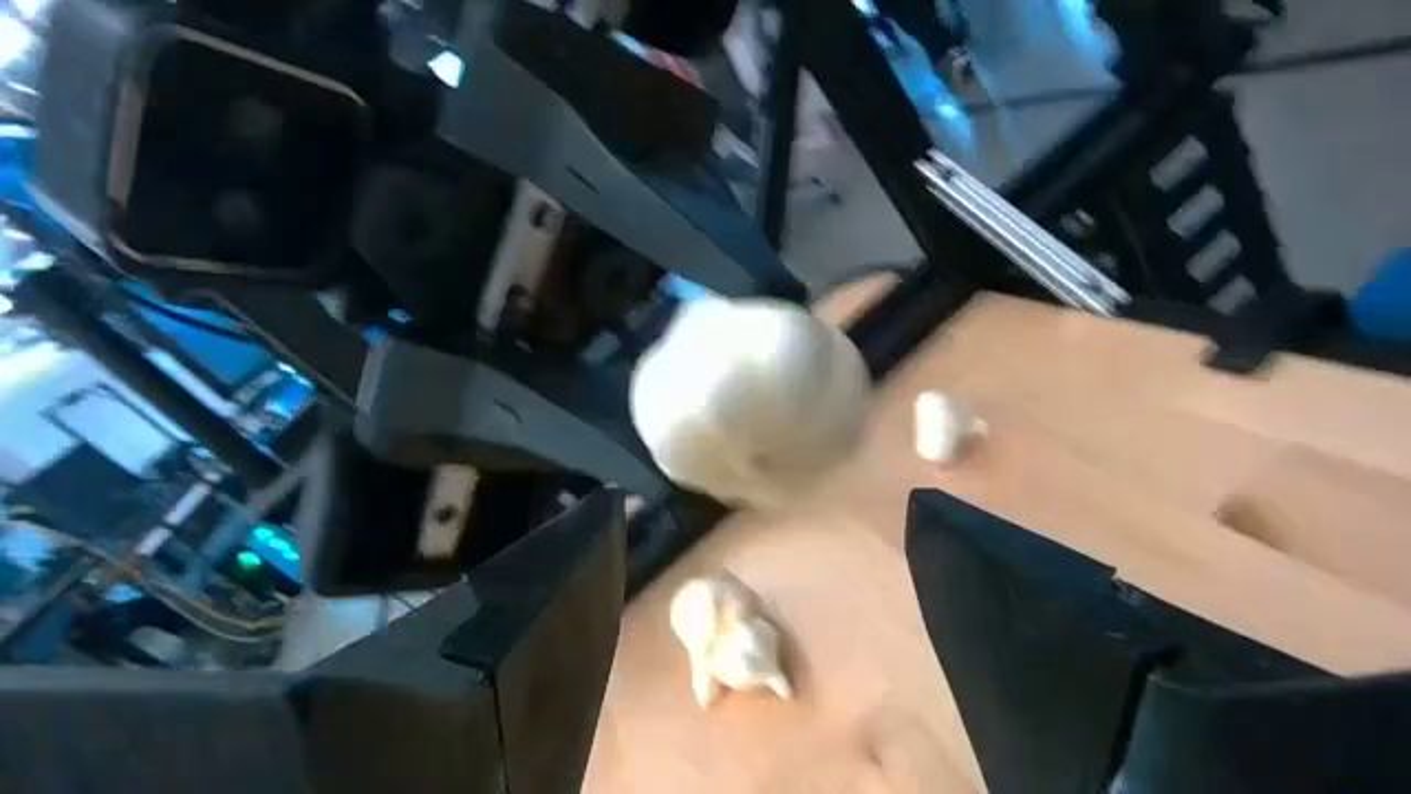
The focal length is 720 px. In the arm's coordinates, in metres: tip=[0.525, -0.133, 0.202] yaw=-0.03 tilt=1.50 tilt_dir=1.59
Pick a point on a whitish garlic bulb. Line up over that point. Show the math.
Whitish garlic bulb: pixel (752, 384)
Spot straight below the gripper: (777, 528)
Gap right in the picture ~ 0.012 m (as if seen from straight overhead; perspective puts the point's pixel left of the landing spot)
Gap up in the picture ~ -0.001 m
Picture right, in the arm's axes = (cos(yaw), sin(yaw)) = (cos(-0.03), sin(-0.03)) = (1.000, -0.030)
Picture up, in the arm's axes = (-sin(yaw), cos(yaw)) = (0.030, 1.000)
Move = gap right * picture right + gap up * picture up = 0.012 * (1.000, -0.030) + (-0.001) * (0.030, 1.000) = (0.012, -0.001) m
Target = tip + move = (0.525, -0.133) + (0.012, -0.001) = (0.537, -0.134) m
Distance to move = sqrt(0.012**2 + (-0.001)**2) = 0.012 m
Lined up before moving (within 0.02 m)? 0.012 < 0.02, so yes
